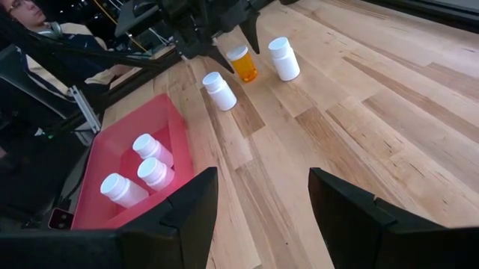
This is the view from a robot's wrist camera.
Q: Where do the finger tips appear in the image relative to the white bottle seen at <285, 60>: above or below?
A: below
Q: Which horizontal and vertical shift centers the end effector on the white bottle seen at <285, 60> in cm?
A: right: 6.4 centimetres and up: 2.7 centimetres
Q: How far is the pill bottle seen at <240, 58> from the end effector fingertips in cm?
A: roughly 39.9 centimetres
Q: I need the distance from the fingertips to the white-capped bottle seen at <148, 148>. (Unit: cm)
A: roughly 33.9 centimetres
